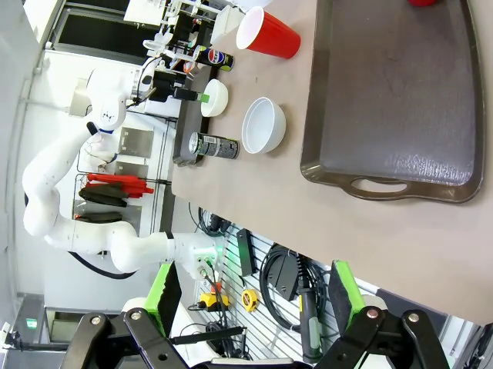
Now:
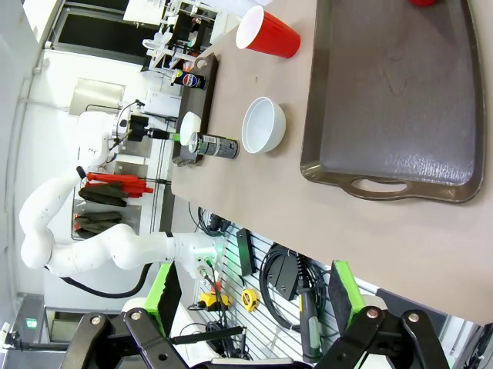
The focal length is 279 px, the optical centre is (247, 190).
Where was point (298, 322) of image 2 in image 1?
[298, 322]
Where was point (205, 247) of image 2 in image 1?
[205, 247]
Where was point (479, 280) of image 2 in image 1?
[479, 280]
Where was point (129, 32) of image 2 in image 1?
[130, 33]
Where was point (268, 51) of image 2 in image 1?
[268, 51]
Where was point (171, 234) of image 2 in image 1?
[171, 235]
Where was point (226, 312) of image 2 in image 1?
[226, 312]
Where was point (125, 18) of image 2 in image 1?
[125, 19]
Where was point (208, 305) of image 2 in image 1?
[208, 305]
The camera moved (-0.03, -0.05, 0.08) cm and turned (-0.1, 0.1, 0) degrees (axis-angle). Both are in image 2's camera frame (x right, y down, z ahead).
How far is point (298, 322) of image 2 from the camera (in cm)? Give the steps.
Match in image 1: (298, 322)
Lens distortion: too large to triangulate
Estimated depth ≈ 63.8 cm
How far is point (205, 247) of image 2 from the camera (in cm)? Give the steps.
Match in image 1: (205, 247)
Lens distortion: small
With the camera's turn undone = (205, 247) rotated by (0.1, -0.1, 0) degrees = (205, 247)
Parallax in x = 205 - 205 = 0 px, too small to triangulate
Estimated depth ≈ 101.6 cm
